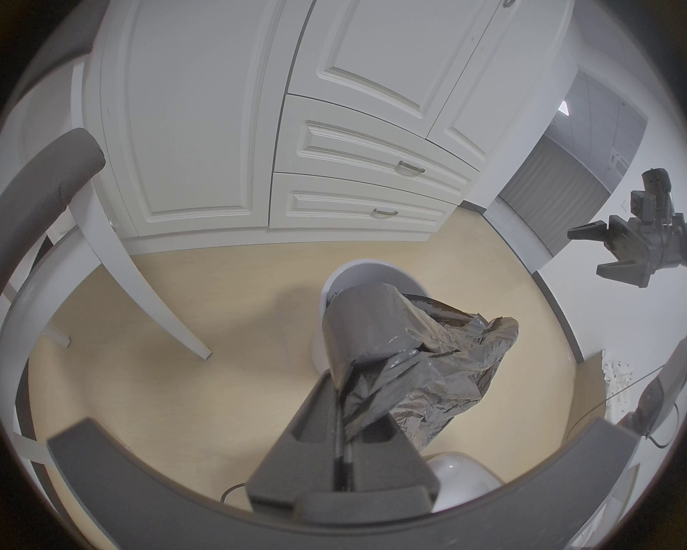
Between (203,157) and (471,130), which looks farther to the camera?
(471,130)

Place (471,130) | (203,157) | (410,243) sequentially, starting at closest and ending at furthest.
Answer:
(203,157), (471,130), (410,243)

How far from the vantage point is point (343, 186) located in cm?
50.9

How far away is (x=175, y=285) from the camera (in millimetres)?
412

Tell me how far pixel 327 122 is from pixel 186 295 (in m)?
0.563

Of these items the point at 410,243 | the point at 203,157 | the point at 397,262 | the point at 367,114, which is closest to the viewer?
the point at 203,157

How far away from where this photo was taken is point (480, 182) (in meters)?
1.496

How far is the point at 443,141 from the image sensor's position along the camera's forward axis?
457 mm

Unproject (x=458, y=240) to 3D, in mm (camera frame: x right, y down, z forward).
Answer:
(813, -248, 1162)

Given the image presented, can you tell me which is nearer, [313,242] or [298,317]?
[298,317]

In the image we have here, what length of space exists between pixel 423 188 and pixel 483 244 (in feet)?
3.817

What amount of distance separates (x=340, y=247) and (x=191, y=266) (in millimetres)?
517

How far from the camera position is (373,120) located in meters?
0.365

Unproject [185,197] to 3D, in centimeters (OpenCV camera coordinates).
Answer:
(-39.4, -19.4, 35.4)

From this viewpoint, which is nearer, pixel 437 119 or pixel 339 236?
pixel 437 119

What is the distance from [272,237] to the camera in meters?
0.589

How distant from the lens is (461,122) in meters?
0.407

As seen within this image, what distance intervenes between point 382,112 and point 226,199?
17.66 inches

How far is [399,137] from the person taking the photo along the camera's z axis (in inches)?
16.54

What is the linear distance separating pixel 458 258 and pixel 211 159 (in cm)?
121.3

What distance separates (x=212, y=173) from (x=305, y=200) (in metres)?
0.257

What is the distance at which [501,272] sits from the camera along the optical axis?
1.158 metres

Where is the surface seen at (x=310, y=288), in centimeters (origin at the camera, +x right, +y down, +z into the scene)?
(-9.9, 3.8, 56.0)
